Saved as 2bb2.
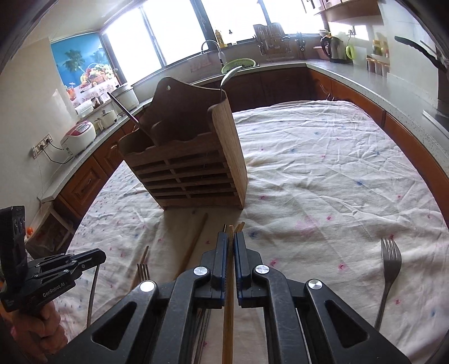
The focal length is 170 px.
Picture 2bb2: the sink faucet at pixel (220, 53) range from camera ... 125.6 centimeters
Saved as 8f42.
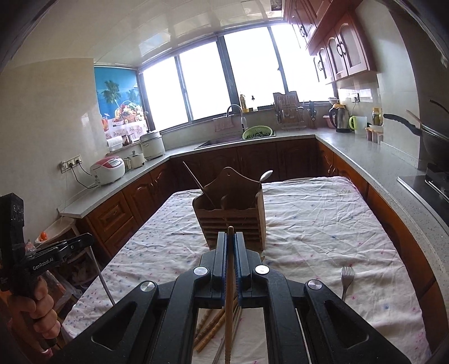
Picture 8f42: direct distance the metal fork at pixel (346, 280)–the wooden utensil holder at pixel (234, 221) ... 26.5 centimeters
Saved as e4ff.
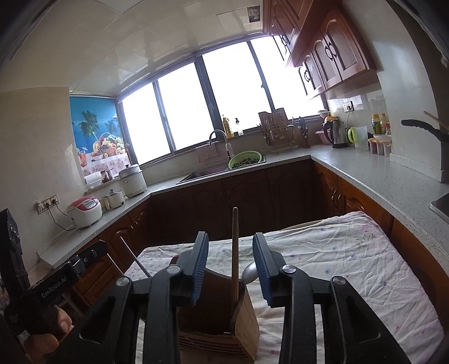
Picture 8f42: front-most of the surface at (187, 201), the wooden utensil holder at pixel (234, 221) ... The wooden utensil holder at pixel (234, 221)
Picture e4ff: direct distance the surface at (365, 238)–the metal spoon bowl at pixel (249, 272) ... 35.3 centimeters
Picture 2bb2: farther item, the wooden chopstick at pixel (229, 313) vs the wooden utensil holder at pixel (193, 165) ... The wooden utensil holder
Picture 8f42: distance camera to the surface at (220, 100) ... 204.5 centimeters
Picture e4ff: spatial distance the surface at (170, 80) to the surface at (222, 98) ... 78.6 centimeters
